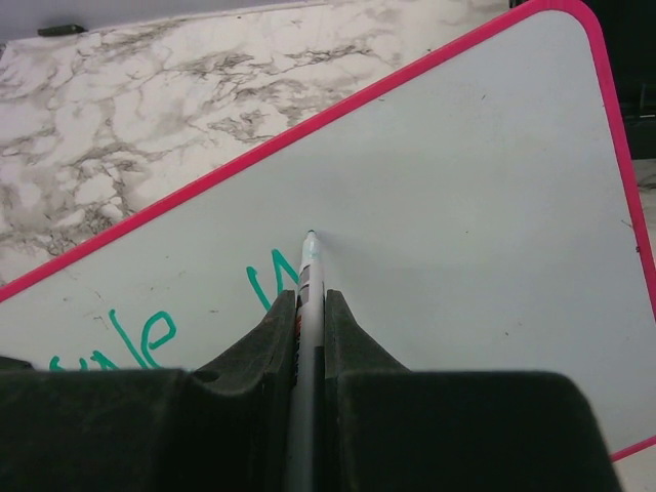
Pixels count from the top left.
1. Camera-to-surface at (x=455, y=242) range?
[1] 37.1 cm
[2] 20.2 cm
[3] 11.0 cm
2
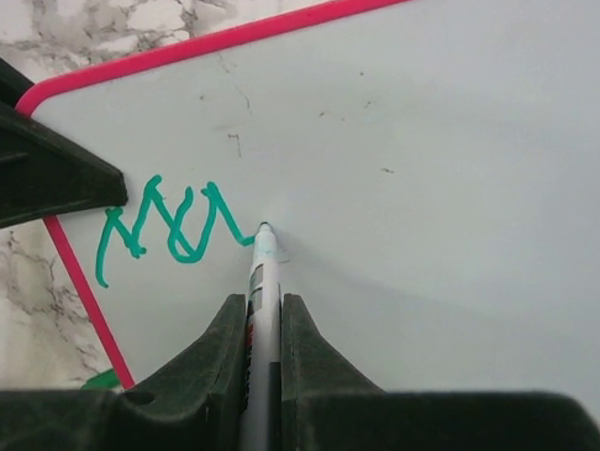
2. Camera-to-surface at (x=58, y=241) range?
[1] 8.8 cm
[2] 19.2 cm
2
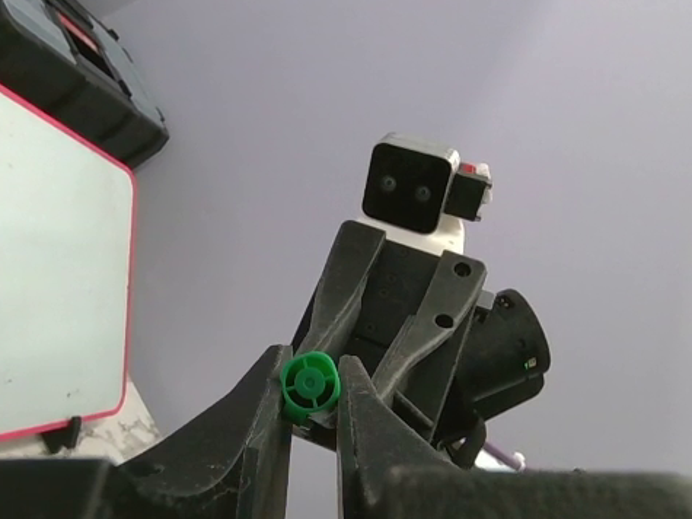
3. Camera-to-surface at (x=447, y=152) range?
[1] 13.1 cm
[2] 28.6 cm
2
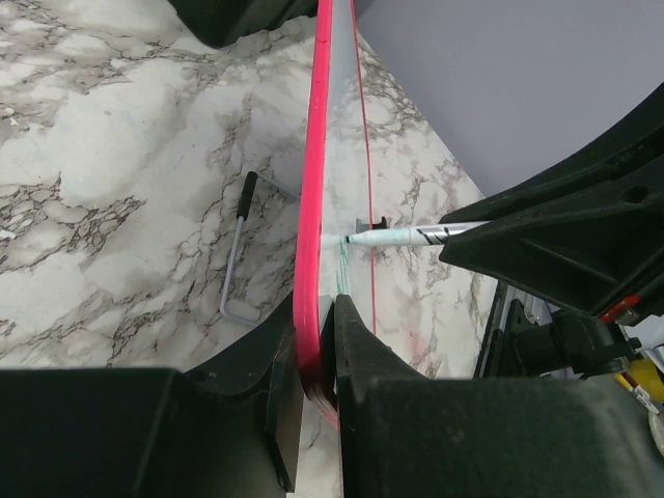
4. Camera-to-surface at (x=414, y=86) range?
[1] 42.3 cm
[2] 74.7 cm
2
